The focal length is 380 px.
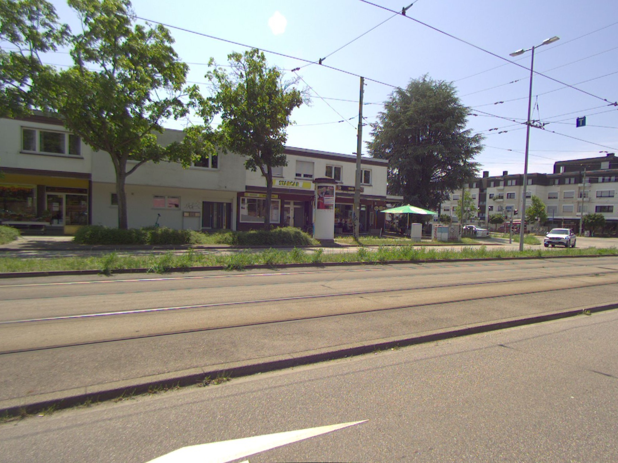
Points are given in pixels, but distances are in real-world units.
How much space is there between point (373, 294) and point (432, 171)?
137 ft

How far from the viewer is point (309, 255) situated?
1235 cm

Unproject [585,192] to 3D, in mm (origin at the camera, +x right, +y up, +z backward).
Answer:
(55030, 7444, -74217)

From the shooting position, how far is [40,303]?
6.19 meters

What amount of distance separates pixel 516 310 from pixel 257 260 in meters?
7.02

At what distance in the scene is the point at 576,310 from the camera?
7.31 metres

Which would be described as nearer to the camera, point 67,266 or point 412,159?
point 67,266

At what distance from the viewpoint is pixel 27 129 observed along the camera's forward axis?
910 inches

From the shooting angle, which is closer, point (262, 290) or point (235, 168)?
point (262, 290)

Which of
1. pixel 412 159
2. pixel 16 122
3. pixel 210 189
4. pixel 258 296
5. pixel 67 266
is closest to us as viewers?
pixel 258 296

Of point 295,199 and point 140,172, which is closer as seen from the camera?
point 140,172

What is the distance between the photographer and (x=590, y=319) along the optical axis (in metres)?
6.63

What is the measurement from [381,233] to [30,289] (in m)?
29.1

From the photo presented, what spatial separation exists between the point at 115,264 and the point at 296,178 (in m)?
22.6

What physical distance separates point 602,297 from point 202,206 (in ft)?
87.4

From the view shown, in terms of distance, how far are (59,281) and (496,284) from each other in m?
10.0

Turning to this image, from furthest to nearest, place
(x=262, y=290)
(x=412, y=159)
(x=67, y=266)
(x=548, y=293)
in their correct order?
(x=412, y=159)
(x=67, y=266)
(x=548, y=293)
(x=262, y=290)

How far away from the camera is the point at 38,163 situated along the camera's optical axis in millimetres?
22969

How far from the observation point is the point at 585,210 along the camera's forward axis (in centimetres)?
6965

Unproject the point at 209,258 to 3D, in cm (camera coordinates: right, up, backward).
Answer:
(-290, -77, -1122)

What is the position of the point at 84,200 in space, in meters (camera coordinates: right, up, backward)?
(-15.14, 2.05, -26.16)

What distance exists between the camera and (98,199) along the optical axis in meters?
26.1

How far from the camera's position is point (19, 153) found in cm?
2249
